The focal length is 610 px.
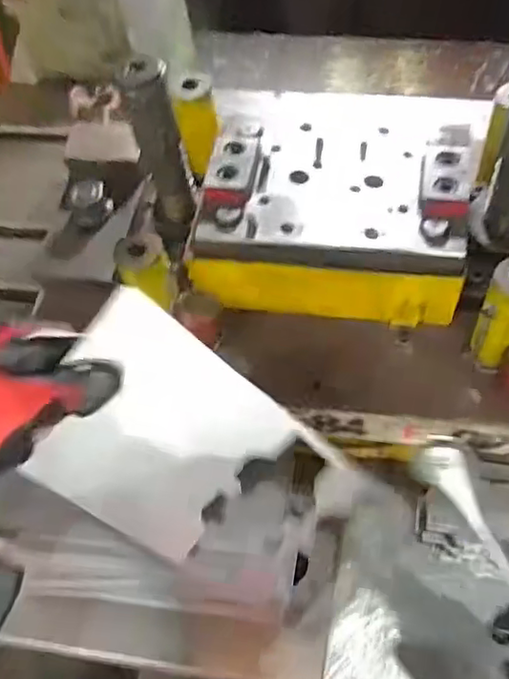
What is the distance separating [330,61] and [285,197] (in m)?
0.93

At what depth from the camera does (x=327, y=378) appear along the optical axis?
0.56 meters

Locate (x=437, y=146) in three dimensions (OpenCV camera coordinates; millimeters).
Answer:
(159, -163, 550)

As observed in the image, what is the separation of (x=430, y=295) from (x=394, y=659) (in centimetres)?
32.8

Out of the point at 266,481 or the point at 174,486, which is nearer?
the point at 174,486

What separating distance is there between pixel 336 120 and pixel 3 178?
61.9 centimetres

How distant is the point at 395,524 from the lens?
56.6 centimetres

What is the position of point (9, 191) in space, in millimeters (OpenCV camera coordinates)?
(-376, -221, 1013)

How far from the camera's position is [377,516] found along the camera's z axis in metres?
0.57

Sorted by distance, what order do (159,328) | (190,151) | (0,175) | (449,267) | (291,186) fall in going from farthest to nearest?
(0,175)
(190,151)
(291,186)
(449,267)
(159,328)

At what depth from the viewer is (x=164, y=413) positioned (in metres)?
0.36

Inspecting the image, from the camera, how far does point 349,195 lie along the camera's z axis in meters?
0.54

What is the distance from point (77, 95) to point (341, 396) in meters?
0.47

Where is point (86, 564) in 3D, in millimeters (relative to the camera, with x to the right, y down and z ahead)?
(-159, 214, 565)

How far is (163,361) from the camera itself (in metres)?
0.35

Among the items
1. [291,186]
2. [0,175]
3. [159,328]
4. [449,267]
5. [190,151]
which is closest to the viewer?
[159,328]

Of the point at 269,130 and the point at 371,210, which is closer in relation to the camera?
the point at 371,210

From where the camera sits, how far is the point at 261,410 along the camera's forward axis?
377 mm

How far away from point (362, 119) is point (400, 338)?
21.3 centimetres

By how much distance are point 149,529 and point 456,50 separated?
4.354 ft

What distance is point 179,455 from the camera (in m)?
0.37

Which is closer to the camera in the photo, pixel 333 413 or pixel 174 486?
pixel 174 486

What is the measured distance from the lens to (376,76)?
1.29 m
